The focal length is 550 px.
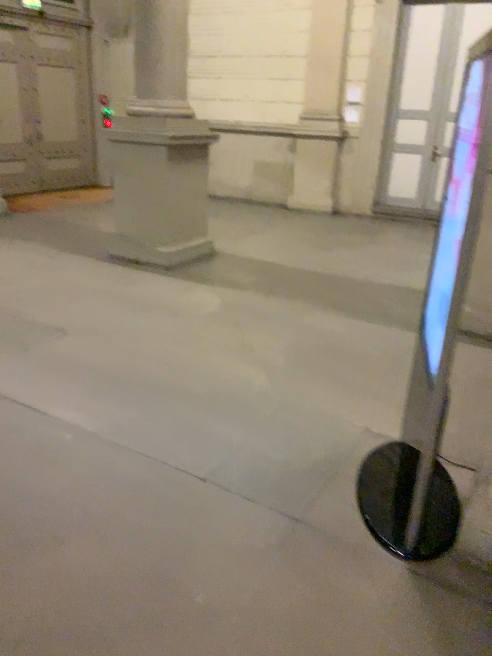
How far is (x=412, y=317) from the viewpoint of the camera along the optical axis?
15.2ft

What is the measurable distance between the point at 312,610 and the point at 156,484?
89 centimetres

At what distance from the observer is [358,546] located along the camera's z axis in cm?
214

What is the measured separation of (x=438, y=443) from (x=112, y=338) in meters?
2.51

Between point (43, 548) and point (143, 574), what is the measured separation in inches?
15.9

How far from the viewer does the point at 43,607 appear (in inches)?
71.3

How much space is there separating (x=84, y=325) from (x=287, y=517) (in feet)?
8.10

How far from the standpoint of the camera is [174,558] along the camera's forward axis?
2.03 metres

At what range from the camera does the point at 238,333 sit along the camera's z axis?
417cm

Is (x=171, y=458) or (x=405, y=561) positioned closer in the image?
(x=405, y=561)

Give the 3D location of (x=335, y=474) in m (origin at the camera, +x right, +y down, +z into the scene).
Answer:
(0.43, 0.72, 2.57)

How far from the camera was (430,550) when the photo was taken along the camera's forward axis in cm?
212

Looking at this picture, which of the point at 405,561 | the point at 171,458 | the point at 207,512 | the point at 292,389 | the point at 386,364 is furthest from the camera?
the point at 386,364

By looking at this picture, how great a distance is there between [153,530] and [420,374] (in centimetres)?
210

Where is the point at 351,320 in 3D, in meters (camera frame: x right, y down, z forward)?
(0.88, 0.00, 4.54)

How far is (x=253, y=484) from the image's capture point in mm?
2471

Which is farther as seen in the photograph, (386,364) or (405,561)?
(386,364)

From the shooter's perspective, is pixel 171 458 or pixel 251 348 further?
pixel 251 348

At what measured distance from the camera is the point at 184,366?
359 cm

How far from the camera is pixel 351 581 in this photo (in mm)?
1971

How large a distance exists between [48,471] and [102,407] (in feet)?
2.01

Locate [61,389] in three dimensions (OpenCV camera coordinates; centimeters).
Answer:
(-108, 40, 321)

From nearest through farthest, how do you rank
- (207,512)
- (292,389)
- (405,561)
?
(405,561), (207,512), (292,389)
